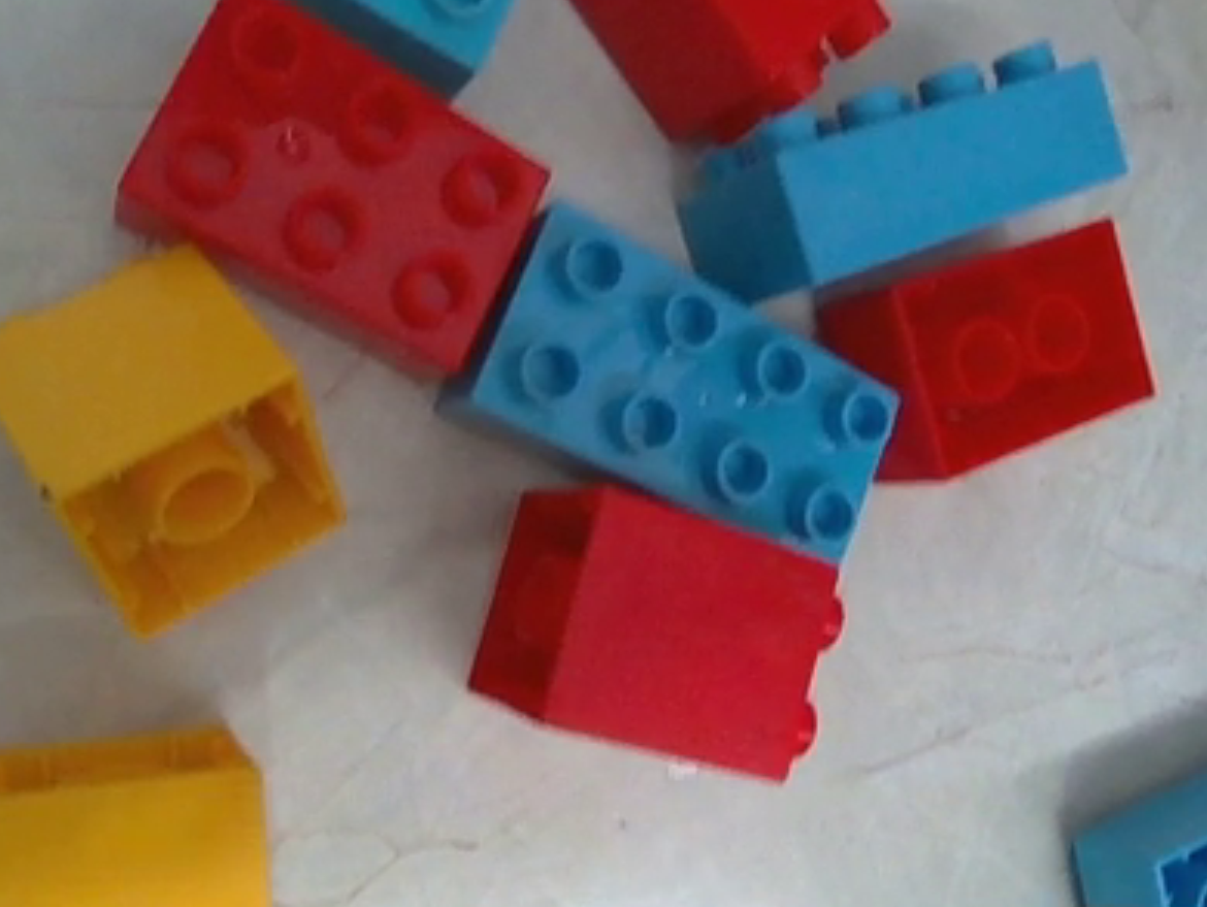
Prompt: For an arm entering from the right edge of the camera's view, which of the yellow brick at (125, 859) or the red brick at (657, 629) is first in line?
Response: The red brick.

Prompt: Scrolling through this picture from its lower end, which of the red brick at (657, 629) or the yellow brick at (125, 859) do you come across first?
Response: The yellow brick.

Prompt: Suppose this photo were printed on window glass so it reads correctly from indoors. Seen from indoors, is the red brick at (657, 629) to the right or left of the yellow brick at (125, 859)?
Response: Right.

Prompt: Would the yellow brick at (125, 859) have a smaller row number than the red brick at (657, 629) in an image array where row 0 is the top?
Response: No.

